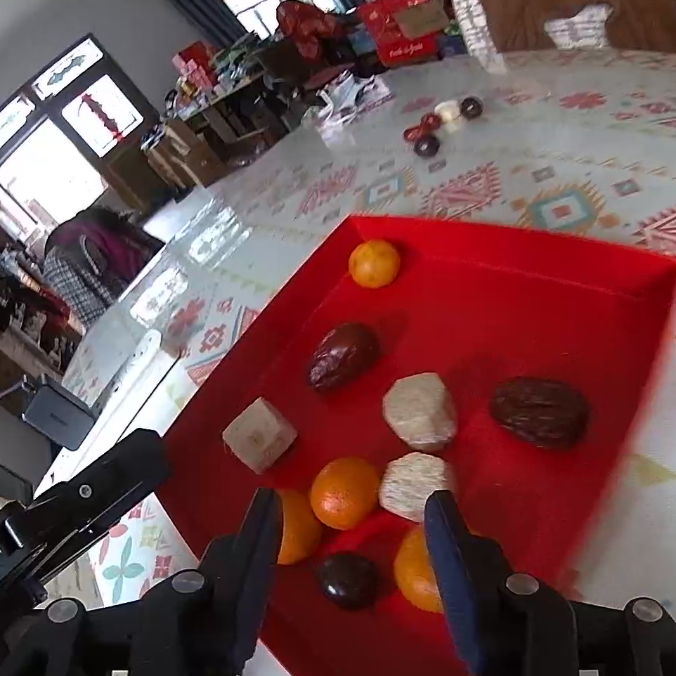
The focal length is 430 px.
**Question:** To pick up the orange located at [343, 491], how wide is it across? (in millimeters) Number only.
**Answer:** 33

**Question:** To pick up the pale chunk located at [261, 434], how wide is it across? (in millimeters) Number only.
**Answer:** 32

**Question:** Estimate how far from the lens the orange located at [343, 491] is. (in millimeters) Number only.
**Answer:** 179

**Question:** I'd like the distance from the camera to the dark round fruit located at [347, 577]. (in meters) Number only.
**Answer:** 0.159

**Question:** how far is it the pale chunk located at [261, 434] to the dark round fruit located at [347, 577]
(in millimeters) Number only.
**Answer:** 92

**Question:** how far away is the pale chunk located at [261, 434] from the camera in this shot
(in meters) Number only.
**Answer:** 0.222

